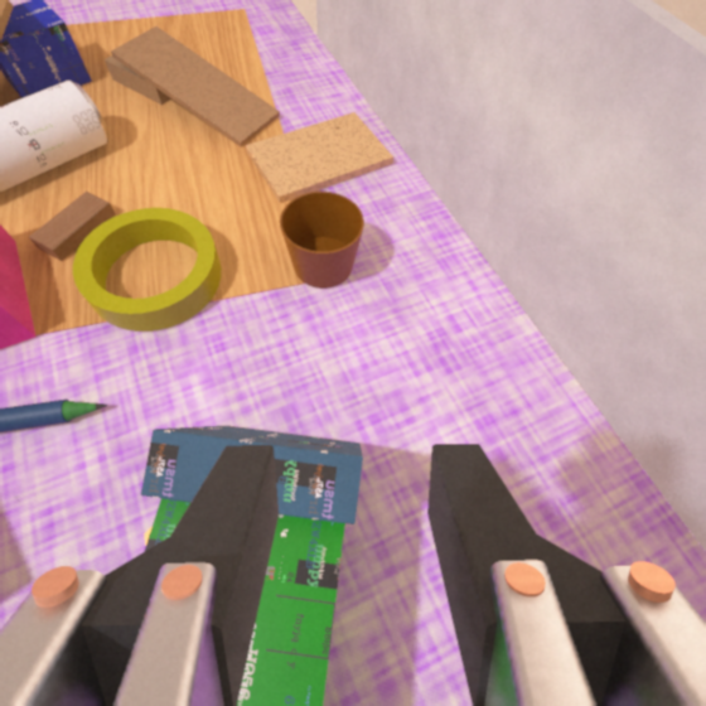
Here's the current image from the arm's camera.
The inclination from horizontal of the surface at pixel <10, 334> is 90°.
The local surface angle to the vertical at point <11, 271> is 0°.
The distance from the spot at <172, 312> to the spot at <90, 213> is 127 mm.
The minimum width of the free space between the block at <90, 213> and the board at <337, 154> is 130 mm.
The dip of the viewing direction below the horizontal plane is 61°.
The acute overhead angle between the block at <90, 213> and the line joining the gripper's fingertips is 60°.
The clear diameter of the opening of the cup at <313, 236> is 58 mm.
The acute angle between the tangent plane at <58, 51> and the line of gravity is 0°.
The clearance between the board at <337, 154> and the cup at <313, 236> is 53 mm.
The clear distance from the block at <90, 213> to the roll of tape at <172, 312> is 22 mm.
